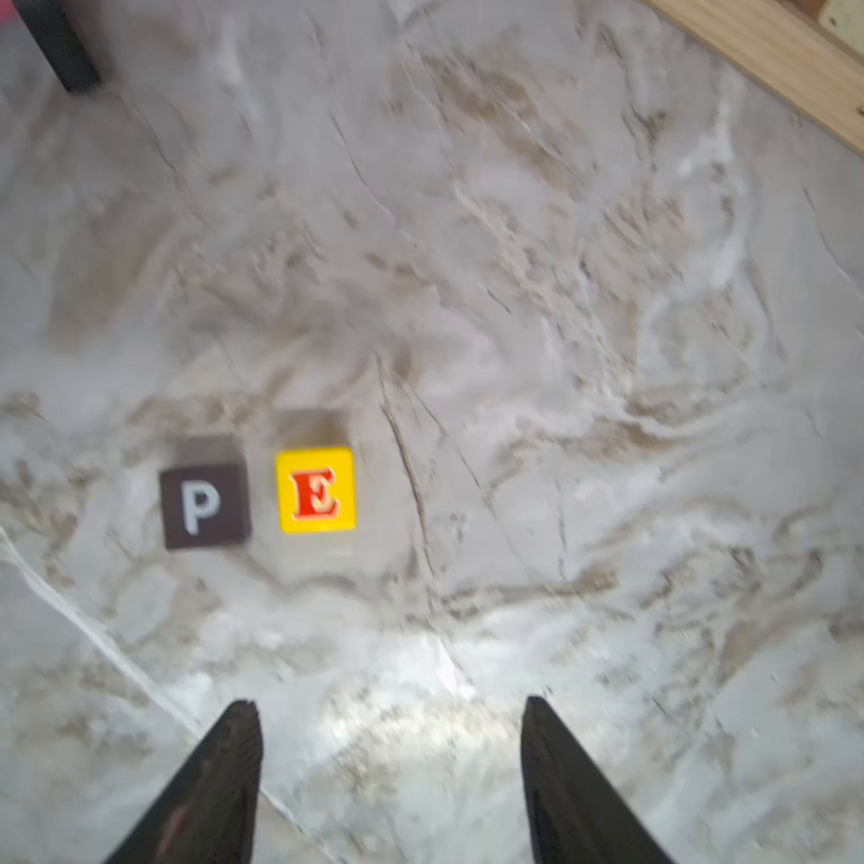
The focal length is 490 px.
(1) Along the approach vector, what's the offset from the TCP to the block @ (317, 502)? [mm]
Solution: 92
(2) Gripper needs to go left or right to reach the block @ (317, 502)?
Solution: left
